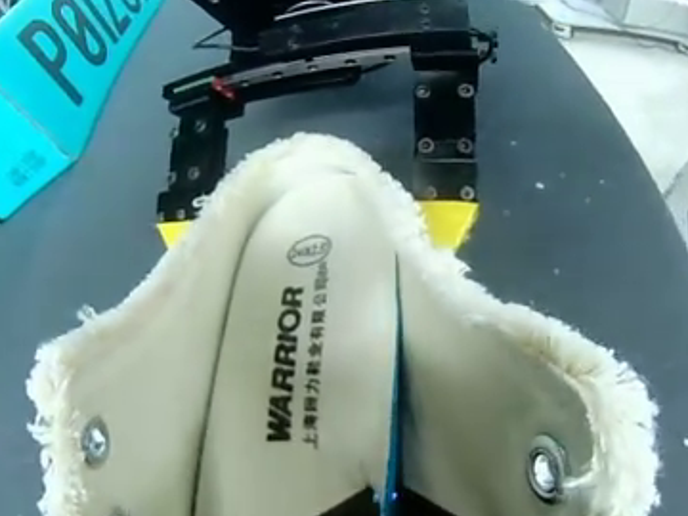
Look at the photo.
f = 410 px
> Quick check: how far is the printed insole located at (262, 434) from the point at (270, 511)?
2.3 cm
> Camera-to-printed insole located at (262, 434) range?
10.8 cm
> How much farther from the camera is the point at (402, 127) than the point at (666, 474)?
10.0 cm
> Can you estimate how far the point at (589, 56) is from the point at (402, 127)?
162.1 cm
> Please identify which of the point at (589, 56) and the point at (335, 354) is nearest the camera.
the point at (335, 354)
